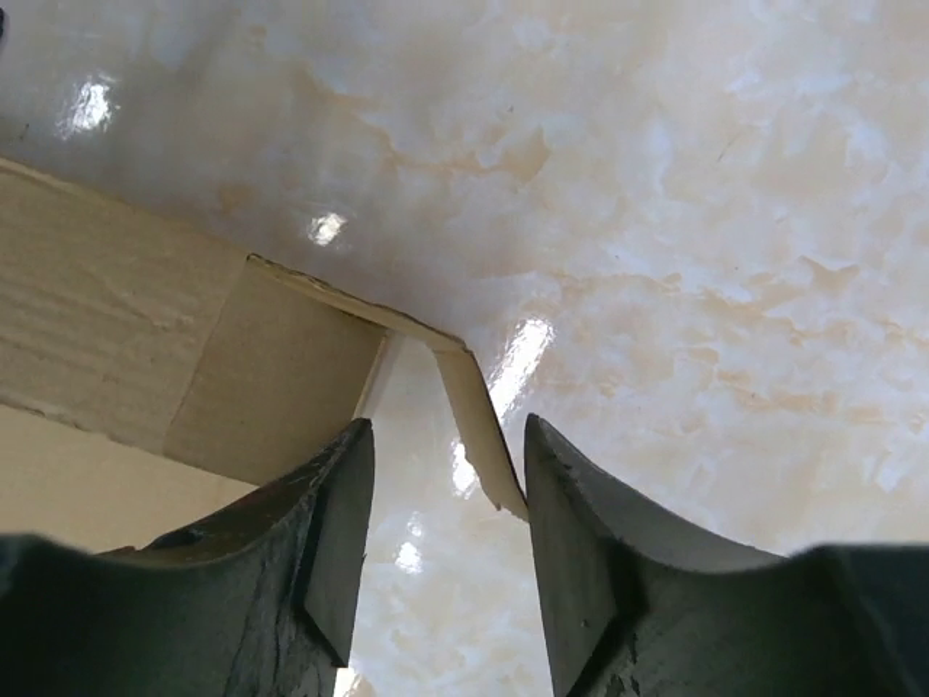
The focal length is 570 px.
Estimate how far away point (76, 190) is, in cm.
12.4
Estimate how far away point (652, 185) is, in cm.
22.6
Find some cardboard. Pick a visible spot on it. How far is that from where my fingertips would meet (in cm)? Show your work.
Where the fingertips would meet: pixel (450, 430), depth ≈ 14.9 cm
Cardboard: pixel (156, 337), depth ≈ 12.3 cm
Forward = object depth - fingertip depth = 12.3 - 14.9 = -2.6 cm
Right of the fingertips ≈ -6.4 cm
Down from the fingertips ≈ -2.4 cm
Straight-line distance = √(forward² + right² + down²) = √((-2.6)² + (-6.4)² + (-2.4)²) = 7.3 cm
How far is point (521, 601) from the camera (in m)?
0.253
